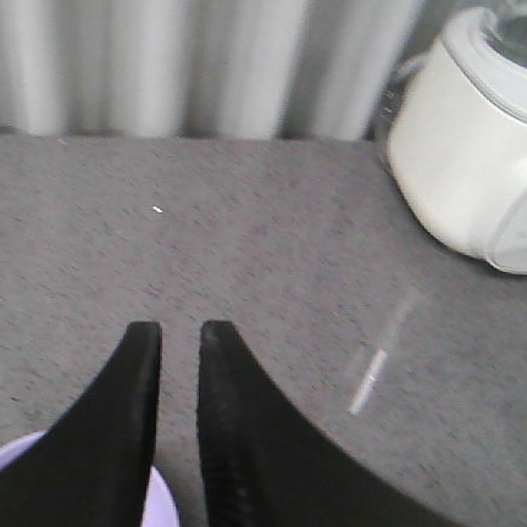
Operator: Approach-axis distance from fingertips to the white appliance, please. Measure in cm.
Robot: 37.5
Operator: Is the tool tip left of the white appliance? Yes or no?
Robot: yes
